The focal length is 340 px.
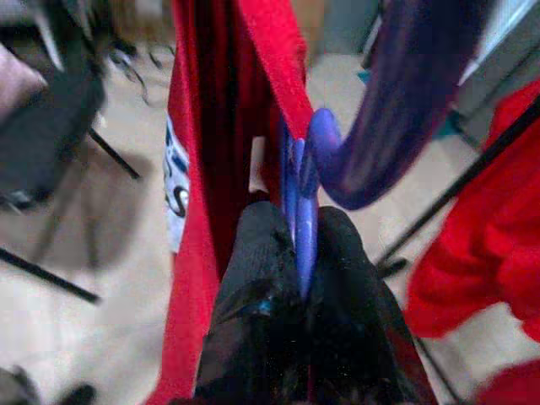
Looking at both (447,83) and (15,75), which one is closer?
(447,83)

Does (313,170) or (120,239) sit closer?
(313,170)

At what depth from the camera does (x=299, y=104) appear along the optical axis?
0.082m

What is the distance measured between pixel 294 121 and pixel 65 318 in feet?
3.063

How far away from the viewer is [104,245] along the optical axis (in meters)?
0.920

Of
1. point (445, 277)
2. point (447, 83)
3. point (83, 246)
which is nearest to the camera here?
point (447, 83)

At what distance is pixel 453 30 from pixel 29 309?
101.3 cm

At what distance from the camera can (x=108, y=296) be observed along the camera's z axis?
2.783 feet

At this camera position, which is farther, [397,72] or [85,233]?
[85,233]

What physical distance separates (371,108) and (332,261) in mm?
30

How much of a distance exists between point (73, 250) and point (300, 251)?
992mm

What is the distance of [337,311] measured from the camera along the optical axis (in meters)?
0.059

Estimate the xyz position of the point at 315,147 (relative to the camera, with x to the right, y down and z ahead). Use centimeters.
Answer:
(0.9, -0.9, 6.5)

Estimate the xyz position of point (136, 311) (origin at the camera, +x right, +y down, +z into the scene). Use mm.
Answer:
(-328, 288, 837)

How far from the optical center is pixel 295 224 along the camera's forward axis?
74 mm

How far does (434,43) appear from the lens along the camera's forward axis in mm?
49

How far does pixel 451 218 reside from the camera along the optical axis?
664mm

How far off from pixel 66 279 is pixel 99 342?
187 millimetres

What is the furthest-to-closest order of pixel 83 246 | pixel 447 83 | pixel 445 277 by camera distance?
pixel 83 246
pixel 445 277
pixel 447 83

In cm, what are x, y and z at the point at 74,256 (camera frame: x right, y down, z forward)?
(-51.1, 16.2, 89.2)

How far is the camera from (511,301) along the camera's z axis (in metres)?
0.439

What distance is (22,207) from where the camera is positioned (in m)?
0.594
